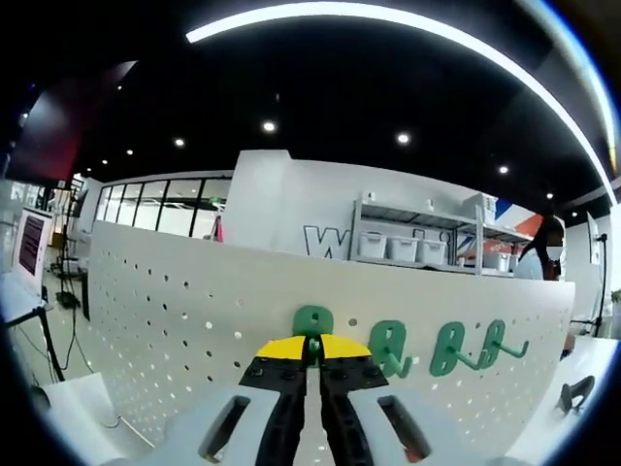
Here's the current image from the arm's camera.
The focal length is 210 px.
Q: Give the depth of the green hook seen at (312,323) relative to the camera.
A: ~12.3 centimeters
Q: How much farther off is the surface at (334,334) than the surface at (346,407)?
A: ~7.4 centimeters
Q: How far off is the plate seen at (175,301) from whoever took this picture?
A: ~13.6 centimeters
